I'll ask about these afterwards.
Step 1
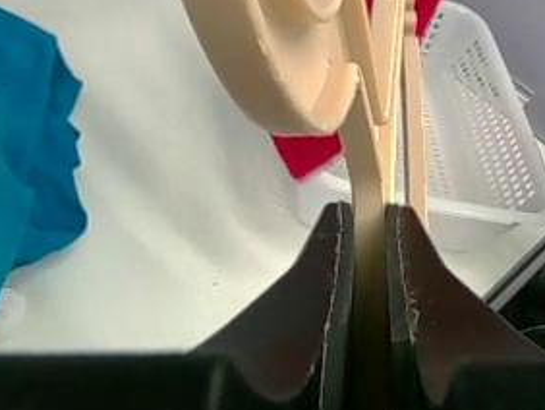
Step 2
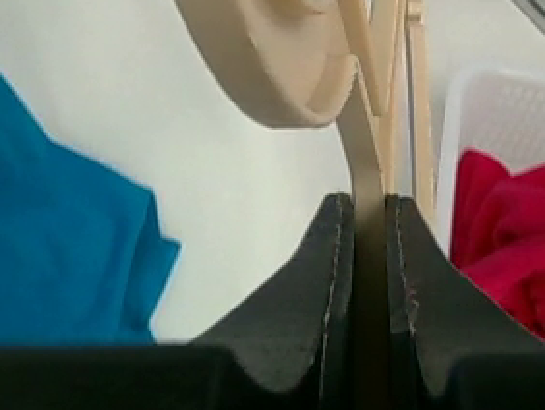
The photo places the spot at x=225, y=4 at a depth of sixty-three millimetres.
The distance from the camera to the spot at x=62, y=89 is six hundred fifty-nine millimetres.
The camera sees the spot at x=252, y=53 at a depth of sixty-seven millimetres.
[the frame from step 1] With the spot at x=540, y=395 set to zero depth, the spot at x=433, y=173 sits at seven hundred ninety-nine millimetres.
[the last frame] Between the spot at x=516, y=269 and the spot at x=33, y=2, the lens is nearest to the spot at x=516, y=269.
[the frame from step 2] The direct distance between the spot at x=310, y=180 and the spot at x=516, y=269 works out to two hundred twenty-three millimetres.
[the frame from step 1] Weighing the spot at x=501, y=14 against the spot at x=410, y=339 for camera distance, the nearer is the spot at x=410, y=339.
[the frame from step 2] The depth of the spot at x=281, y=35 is seventy-three millimetres.
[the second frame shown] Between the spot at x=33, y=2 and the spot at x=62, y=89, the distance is ninety-five millimetres.
